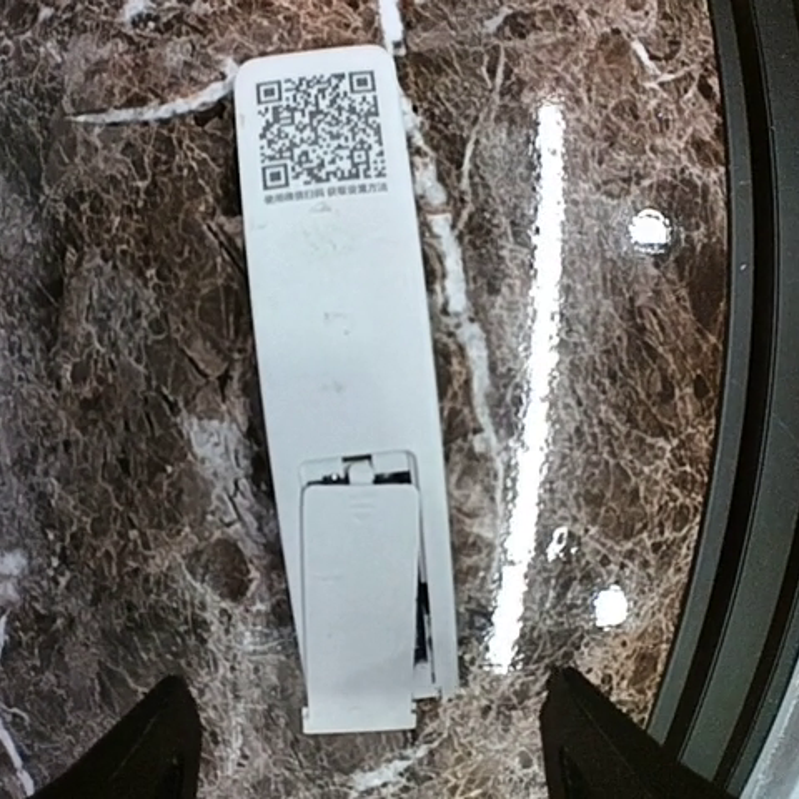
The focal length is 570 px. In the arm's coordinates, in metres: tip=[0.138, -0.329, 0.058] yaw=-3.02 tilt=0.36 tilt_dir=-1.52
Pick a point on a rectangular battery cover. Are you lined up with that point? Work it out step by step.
Rectangular battery cover: at (360, 600)
Going straight down, the gripper lands at: (368, 643)
Gap right in the picture: about -0.002 m
Gap up in the picture: about 0.011 m
Picture right, in the arm's axes = (cos(yaw), sin(yaw)) = (cos(-3.02), sin(-3.02)) = (-0.993, -0.121)
Picture up, in the arm's axes = (-sin(yaw), cos(yaw)) = (0.121, -0.993)
Move = gap right * picture right + gap up * picture up = -0.002 * (-0.993, -0.121) + 0.011 * (0.121, -0.993) = (0.003, -0.011) m
Goal = tip + move = (0.138, -0.329) + (0.003, -0.011) = (0.141, -0.340) m
Length of the move = sqrt(0.003^2 + (-0.011)^2) = 0.011 m
Lined up (within 0.02 m)? 0.011 < 0.02, so yes
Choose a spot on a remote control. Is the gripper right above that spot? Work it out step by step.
Remote control: at (340, 383)
Going straight down, the gripper lands at: (368, 643)
Gap right in the picture: about -0.004 m
Gap up in the picture: about 0.057 m
Picture right, in the arm's axes = (cos(yaw), sin(yaw)) = (cos(-3.02), sin(-3.02)) = (-0.993, -0.121)
Picture up, in the arm's axes = (-sin(yaw), cos(yaw)) = (0.121, -0.993)
Move = gap right * picture right + gap up * picture up = -0.004 * (-0.993, -0.121) + 0.057 * (0.121, -0.993) = (0.011, -0.056) m
Goal = tip + move = (0.138, -0.329) + (0.011, -0.056) = (0.149, -0.385) m
Length of the move = sqrt(0.011^2 + (-0.056)^2) = 0.057 m
Lined up (within 0.02 m)? 0.057 >= 0.02, so no
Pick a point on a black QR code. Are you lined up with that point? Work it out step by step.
Black QR code: at (318, 129)
Going straight down, the gripper lands at: (368, 643)
Gap right in the picture: about -0.008 m
Gap up in the picture: about 0.109 m
Picture right, in the arm's axes = (cos(yaw), sin(yaw)) = (cos(-3.02), sin(-3.02)) = (-0.993, -0.121)
Picture up, in the arm's axes = (-sin(yaw), cos(yaw)) = (0.121, -0.993)
Move = gap right * picture right + gap up * picture up = -0.008 * (-0.993, -0.121) + 0.109 * (0.121, -0.993) = (0.021, -0.107) m
Goal = tip + move = (0.138, -0.329) + (0.021, -0.107) = (0.159, -0.436) m
Length of the move = sqrt(0.021^2 + (-0.107)^2) = 0.109 m
Lined up (within 0.02 m)? 0.109 >= 0.02, so no
